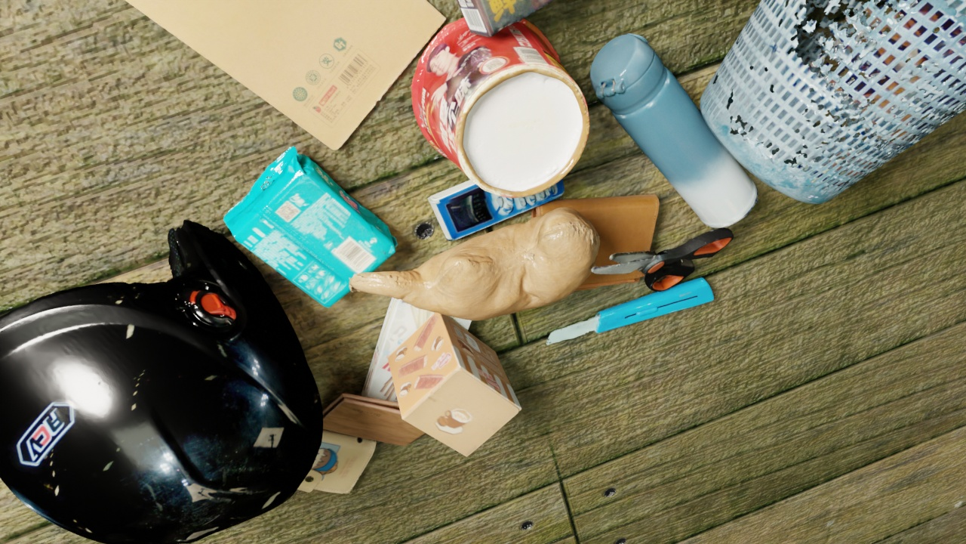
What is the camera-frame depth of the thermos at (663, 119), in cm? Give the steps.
Edge pixels: (603, 46), (740, 220)
True size across the line of sight: about 20.9 cm
Size in pixels = sqrt((740 - 603)^2 + (220 - 46)^2) = 221 px
Focal length: about 690 px
Distance = focal length * true size / size in pixels = 690 * 20.9 / 221 = 65.3 cm
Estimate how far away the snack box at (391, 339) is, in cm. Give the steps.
Edge pixels: (412, 305), (381, 400)
True size across the line of sight: about 10.5 cm
Size in pixels = sqrt((412 - 381)^2 + (400 - 305)^2) = 100 px
Distance = focal length * true size / size in pixels = 690 * 10.5 / 100 = 72.5 cm
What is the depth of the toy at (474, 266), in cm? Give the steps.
Edge pixels: (357, 291), (583, 219)
True size across the line of sight: about 21.7 cm
Size in pixels = sqrt((583 - 357)^2 + (291 - 219)^2) = 237 px
Distance = focal length * true size / size in pixels = 690 * 21.7 / 237 = 63.2 cm
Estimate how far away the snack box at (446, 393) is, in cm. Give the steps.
Edge pixels: (405, 340), (494, 433)
True size across the line of sight: about 12.8 cm
Size in pixels = sqrt((494 - 405)^2 + (433 - 340)^2) = 129 px
Distance = focal length * true size / size in pixels = 690 * 12.8 / 129 = 68.5 cm
